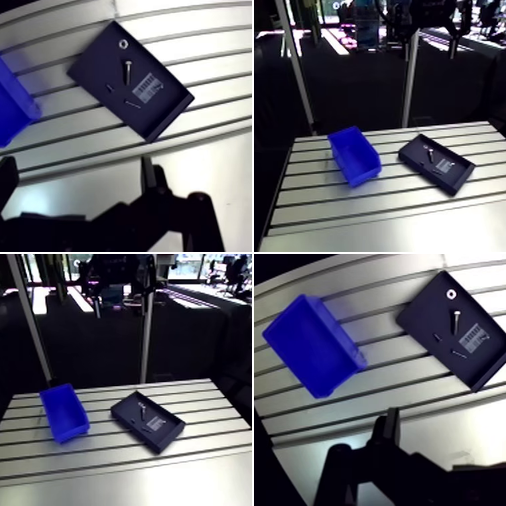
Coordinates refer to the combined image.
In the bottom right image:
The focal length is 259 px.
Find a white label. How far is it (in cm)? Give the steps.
Location: (472, 338)
Edges: (464, 348), (483, 329)
Apparent span = √((483 - 464)² + (348 - 329)²) = 27 px
True span ≈ 5.1 cm
Depth = focal length × true span / apparent span = 259 × 5.1 / 27 = 48.9 cm
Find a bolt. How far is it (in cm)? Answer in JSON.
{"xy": [456, 320], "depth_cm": 45.2}
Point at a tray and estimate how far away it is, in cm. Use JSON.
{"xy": [486, 364], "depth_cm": 50.1}
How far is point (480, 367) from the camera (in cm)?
50.3
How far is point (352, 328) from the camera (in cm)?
45.9
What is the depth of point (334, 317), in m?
0.45
